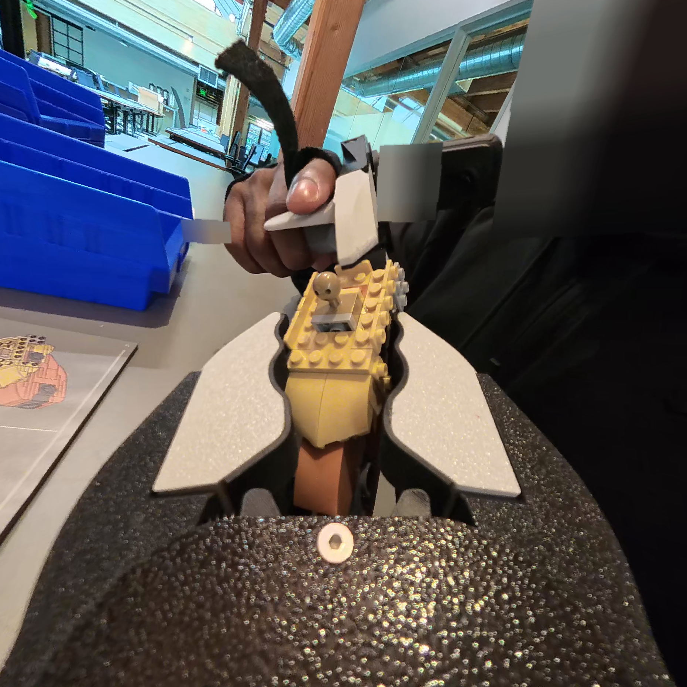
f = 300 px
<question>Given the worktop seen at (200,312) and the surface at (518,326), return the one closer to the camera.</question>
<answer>the surface at (518,326)</answer>
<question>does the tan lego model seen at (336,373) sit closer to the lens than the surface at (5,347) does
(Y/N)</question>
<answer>Y</answer>
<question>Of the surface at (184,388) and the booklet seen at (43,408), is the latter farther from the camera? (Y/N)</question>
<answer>Y</answer>
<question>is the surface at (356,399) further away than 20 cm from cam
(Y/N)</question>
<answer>N</answer>
